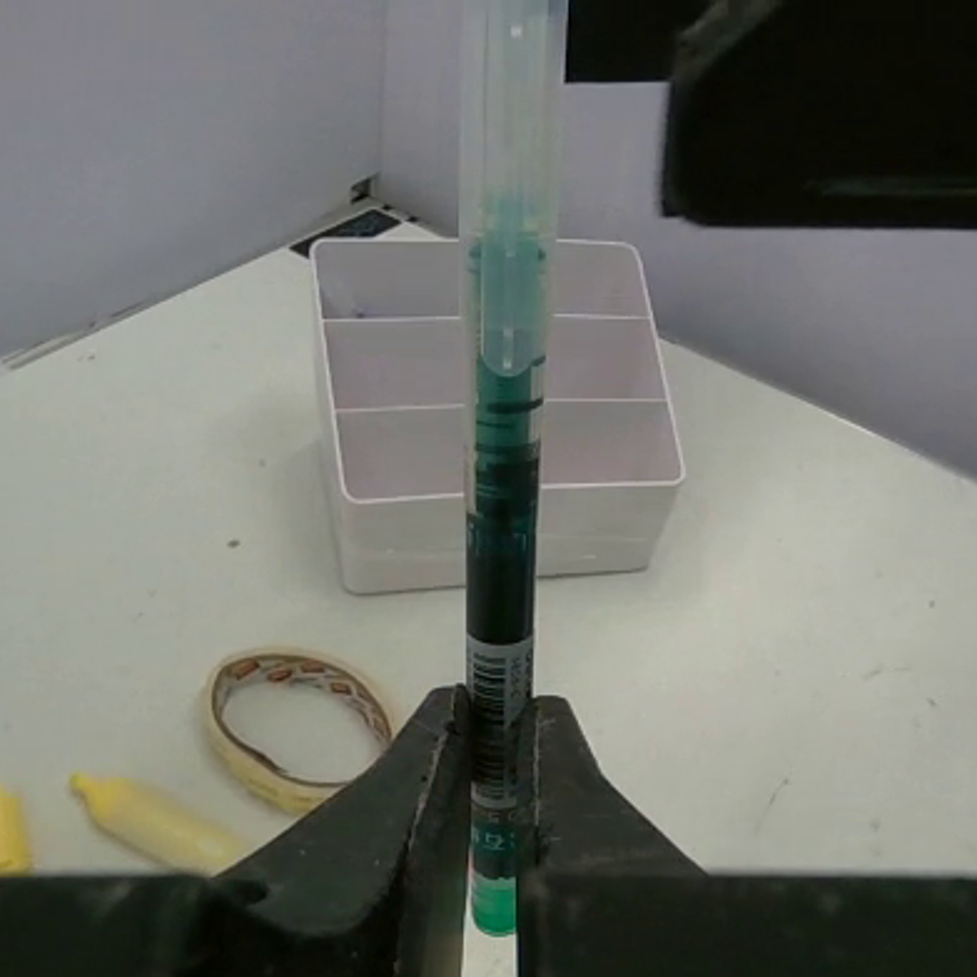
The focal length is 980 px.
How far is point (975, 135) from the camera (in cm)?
8.3
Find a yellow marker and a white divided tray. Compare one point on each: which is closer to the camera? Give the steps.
Yellow marker: pixel (133, 811), depth ≈ 42.2 cm
White divided tray: pixel (392, 342), depth ≈ 54.3 cm
Depths: 42.2 < 54.3
Answer: yellow marker
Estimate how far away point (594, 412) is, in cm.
55.8
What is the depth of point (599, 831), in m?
0.091
